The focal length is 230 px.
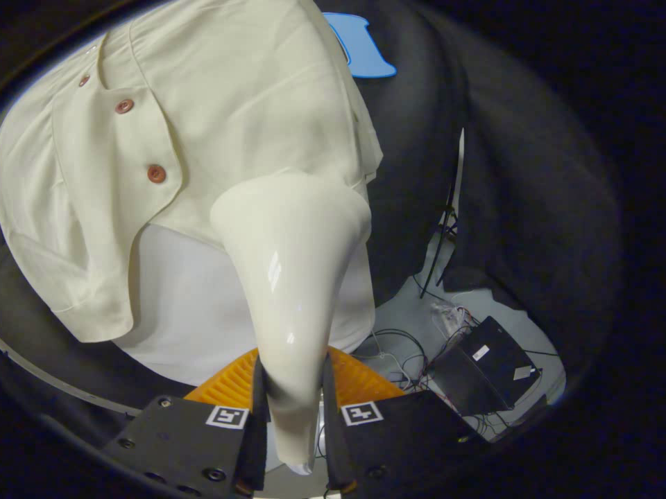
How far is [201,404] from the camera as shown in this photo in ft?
0.176

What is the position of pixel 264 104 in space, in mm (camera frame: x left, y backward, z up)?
(40, -119, 114)

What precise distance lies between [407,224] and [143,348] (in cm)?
74.9

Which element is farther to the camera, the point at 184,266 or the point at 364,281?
the point at 364,281

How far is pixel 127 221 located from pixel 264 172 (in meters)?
0.114

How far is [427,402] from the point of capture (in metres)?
0.061

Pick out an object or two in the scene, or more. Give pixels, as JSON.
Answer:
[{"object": "black box", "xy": [488, 363]}]

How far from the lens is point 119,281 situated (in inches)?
5.00

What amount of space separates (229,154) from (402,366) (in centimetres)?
102.8

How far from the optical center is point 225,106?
0.347ft

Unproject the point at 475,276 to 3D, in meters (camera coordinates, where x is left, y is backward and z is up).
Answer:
(-0.688, -0.924, -0.133)

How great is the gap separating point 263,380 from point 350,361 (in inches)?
1.96

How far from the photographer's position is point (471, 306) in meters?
0.949

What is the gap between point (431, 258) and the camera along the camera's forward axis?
3.511 ft

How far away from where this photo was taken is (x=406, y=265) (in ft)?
2.887

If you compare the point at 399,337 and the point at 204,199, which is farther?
the point at 399,337

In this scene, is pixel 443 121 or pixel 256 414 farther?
pixel 443 121

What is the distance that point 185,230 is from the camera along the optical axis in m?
0.141
